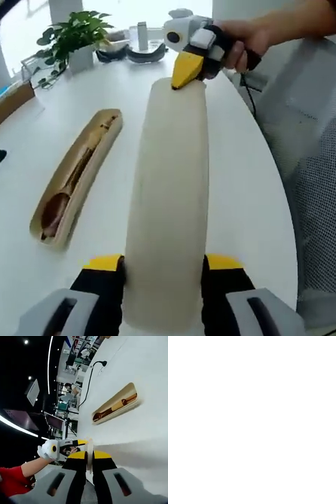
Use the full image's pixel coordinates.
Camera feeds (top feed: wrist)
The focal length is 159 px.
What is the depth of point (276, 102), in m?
0.253
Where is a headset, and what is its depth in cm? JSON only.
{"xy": [133, 51], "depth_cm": 46.4}
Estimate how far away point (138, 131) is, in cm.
25.1
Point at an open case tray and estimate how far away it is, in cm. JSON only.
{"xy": [76, 177], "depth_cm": 18.3}
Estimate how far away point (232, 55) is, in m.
0.158
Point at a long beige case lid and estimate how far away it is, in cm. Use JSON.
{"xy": [166, 173], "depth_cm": 10.6}
